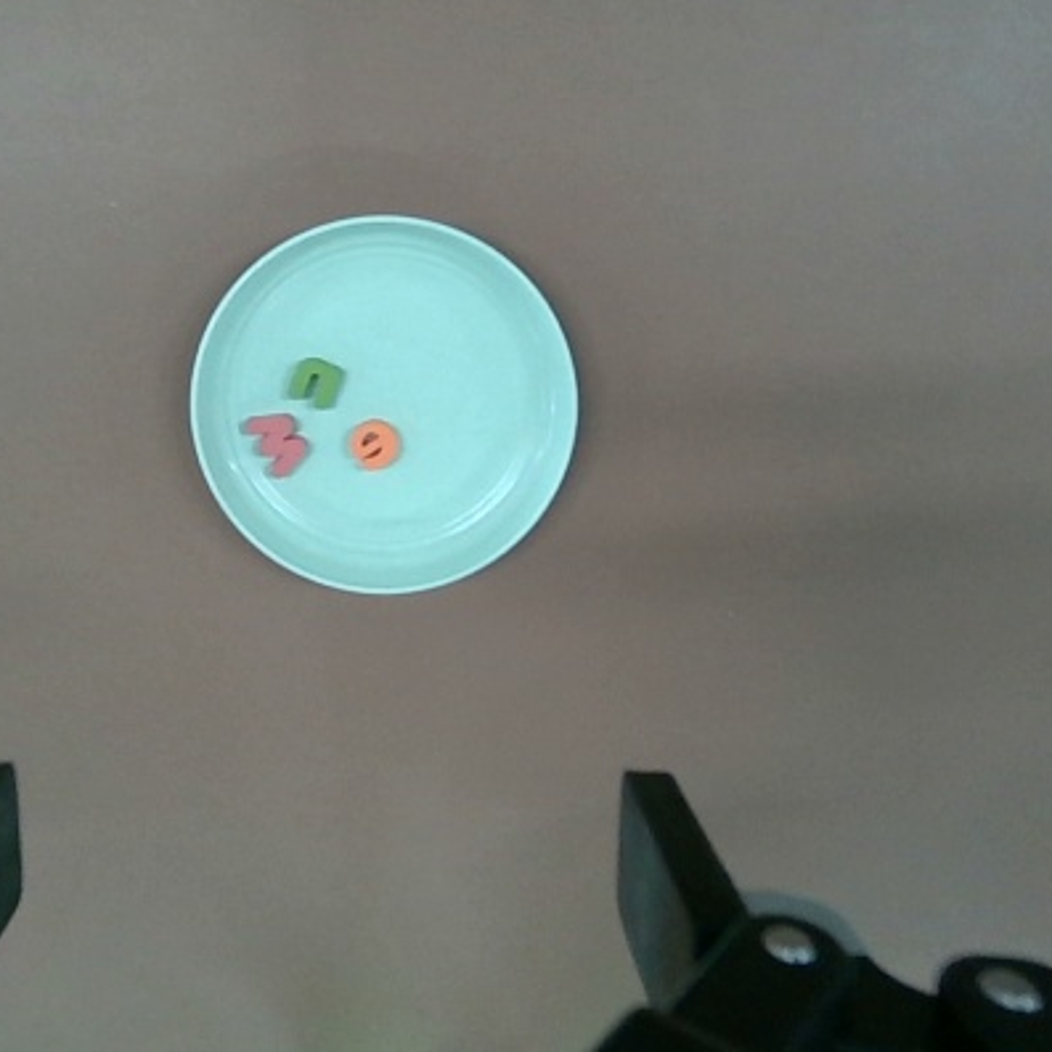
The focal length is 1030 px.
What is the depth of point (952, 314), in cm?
53.7
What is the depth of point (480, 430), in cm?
54.9
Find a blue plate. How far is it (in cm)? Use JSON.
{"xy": [446, 343], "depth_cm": 53.8}
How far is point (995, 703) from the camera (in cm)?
58.2
